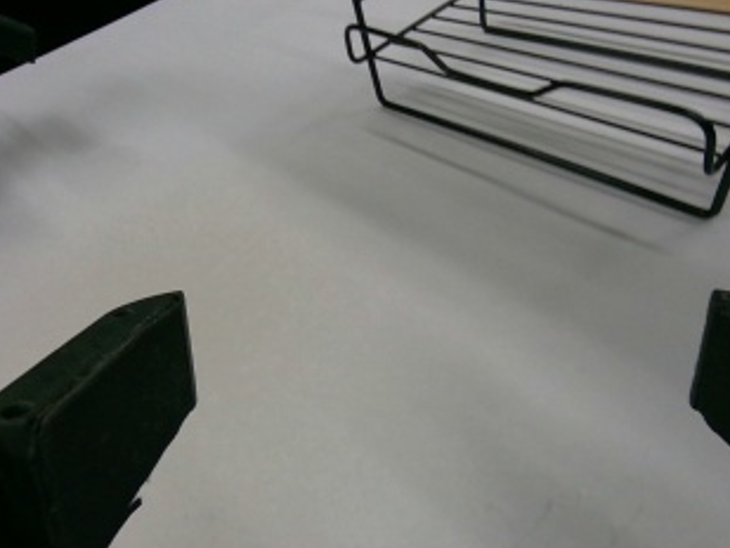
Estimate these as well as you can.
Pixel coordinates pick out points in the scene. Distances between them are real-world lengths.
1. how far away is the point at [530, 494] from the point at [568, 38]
292 millimeters
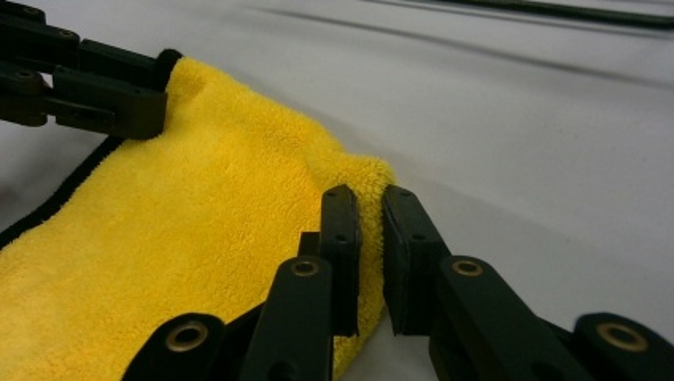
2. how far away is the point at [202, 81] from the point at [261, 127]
53 millimeters
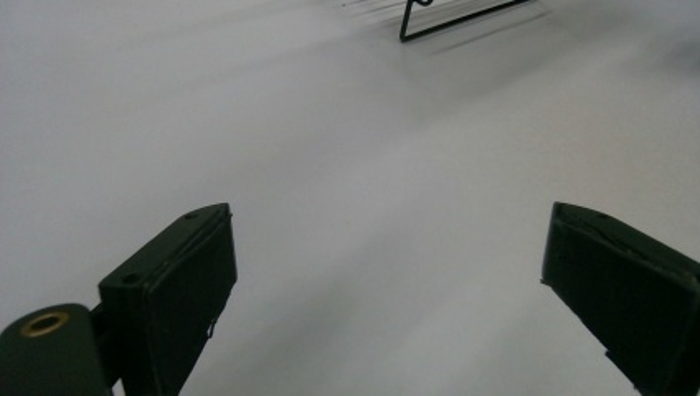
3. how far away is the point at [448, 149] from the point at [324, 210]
89 millimeters
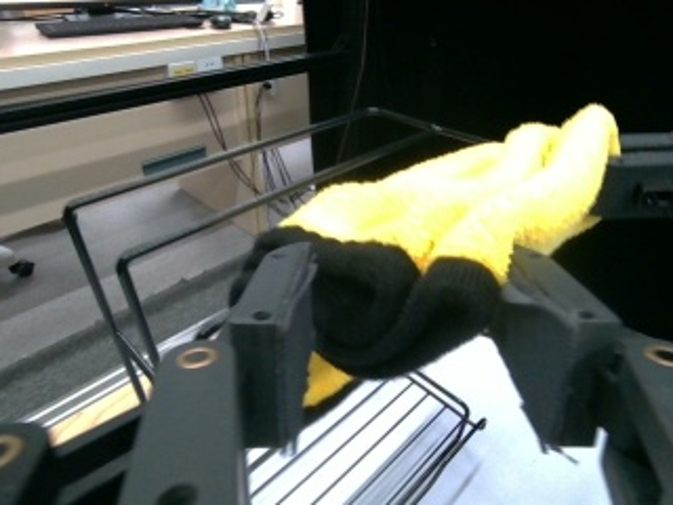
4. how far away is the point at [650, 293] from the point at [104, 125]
1485 millimeters
